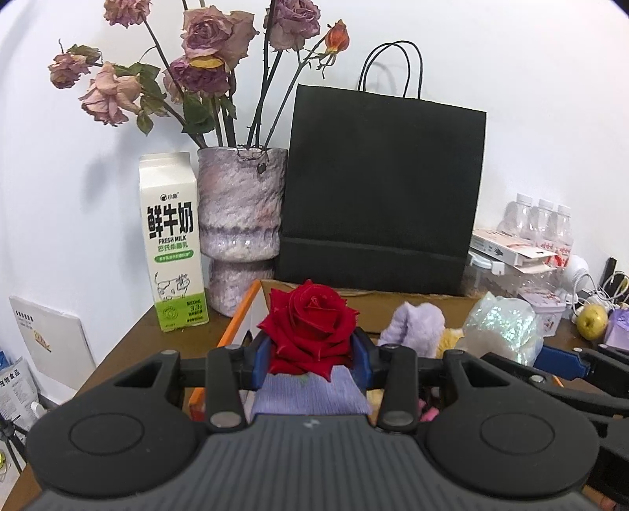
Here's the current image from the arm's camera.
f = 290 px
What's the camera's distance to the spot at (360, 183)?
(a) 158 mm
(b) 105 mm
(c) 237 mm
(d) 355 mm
(d) 355 mm
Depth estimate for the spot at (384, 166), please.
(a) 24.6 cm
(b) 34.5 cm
(b) 34.5 cm
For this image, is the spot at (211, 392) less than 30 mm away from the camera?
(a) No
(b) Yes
(a) No
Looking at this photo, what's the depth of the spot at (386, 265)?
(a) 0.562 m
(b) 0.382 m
(b) 0.382 m
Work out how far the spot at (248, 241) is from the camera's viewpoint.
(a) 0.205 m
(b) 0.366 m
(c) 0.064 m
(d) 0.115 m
(b) 0.366 m
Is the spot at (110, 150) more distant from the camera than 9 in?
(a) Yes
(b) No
(a) Yes
